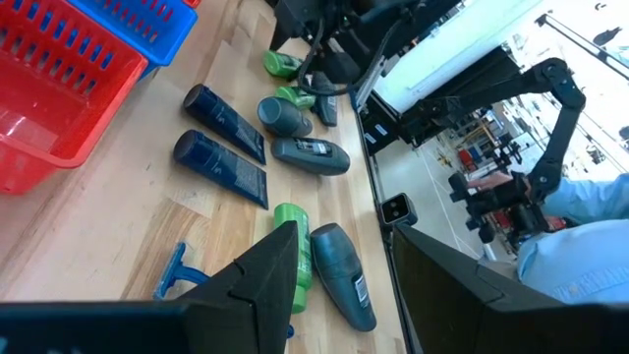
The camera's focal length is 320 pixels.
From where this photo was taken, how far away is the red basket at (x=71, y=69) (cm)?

The red basket at (x=71, y=69) appears at a camera distance of 20.5 centimeters.

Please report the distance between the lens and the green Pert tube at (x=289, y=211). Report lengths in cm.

In this image, the depth of the green Pert tube at (x=289, y=211) is roughly 28.8 centimeters.

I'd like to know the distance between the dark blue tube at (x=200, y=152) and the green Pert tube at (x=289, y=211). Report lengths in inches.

The vector from the dark blue tube at (x=200, y=152) to the green Pert tube at (x=289, y=211) has a length of 3.7 inches.

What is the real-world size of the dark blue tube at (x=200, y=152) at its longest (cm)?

A ruler laid along the dark blue tube at (x=200, y=152) would read about 8.3 centimeters.

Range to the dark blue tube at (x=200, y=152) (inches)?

From where the picture was taken, the dark blue tube at (x=200, y=152) is about 9.5 inches away.

